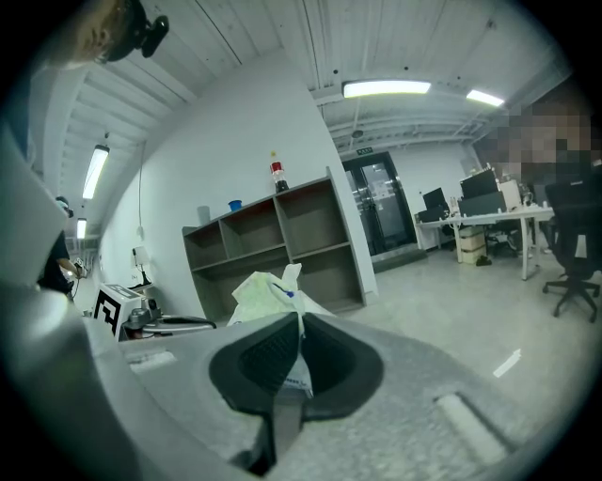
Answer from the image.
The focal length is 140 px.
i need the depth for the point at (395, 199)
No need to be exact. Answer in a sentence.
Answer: The range from the camera to the point at (395, 199) is 296 centimeters.
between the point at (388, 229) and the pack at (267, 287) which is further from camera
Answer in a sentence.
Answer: Ranking the point at (388, 229) and the pack at (267, 287) by depth, the farther comes out as the point at (388, 229).
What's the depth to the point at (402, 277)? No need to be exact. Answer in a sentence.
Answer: The point at (402, 277) lies at roughly 220 centimeters from the camera.
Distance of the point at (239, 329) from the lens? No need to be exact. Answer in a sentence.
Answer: The point at (239, 329) is at a depth of 8 centimeters.
